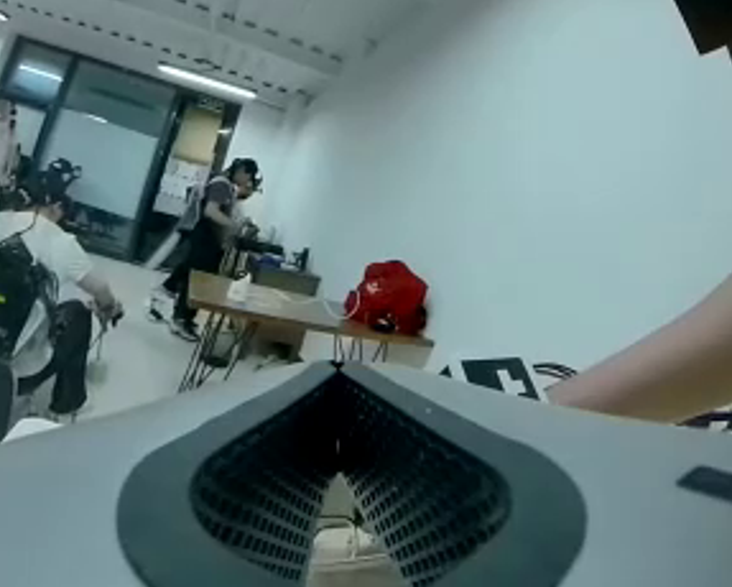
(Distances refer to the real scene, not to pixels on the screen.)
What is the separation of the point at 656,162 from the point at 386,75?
223.8 cm

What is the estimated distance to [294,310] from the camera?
158.8 cm

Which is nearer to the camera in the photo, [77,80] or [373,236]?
[373,236]

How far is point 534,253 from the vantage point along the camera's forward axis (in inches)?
51.62

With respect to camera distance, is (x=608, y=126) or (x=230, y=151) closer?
(x=608, y=126)

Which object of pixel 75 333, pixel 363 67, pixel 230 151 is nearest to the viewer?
pixel 75 333

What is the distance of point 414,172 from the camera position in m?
2.069

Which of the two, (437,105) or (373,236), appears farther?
(373,236)

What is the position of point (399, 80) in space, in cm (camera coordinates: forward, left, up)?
(241.4, -25.9, 147.1)

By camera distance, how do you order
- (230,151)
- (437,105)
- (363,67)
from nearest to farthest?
(437,105)
(363,67)
(230,151)

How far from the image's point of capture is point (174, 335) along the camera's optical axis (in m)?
2.938

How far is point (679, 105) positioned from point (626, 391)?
106.3 centimetres

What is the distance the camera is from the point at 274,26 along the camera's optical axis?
306.0 cm

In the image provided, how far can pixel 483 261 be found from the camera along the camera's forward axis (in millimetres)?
1527

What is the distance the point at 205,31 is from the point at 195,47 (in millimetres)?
658

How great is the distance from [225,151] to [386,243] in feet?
9.508

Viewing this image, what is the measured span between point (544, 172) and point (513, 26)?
803 millimetres

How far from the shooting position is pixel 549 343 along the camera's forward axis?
47.78 inches

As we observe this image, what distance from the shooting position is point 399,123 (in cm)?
232.2

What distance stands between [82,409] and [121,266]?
3032 millimetres

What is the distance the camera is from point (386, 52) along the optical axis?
106.30 inches

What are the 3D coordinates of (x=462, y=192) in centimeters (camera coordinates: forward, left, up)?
(168.8, -44.5, 44.0)

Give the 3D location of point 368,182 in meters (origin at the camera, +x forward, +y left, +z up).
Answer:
(2.568, -0.024, 0.752)
